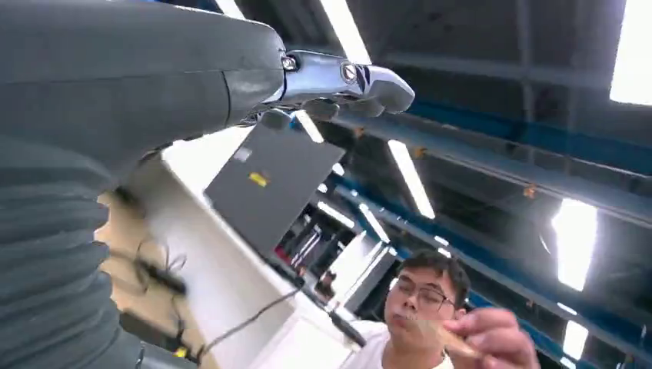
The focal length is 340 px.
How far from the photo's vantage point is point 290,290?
23.09 inches

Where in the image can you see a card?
(450, 340)
